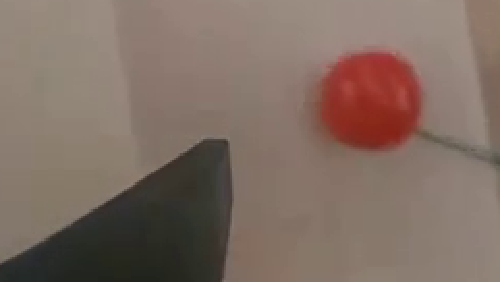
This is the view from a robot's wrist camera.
[request] Suppose someone pokes the lone red cherry located at column 372, row 102 so it slides left in the picture; does it go toward the centre or away from the centre of the frame?
a. toward the centre b. away from the centre
[reply] a
[request] Hit the lone red cherry located at column 372, row 102 sideways toward the farthest side edge of the frame. Which way is that, left or right?
a. left b. right
[reply] a
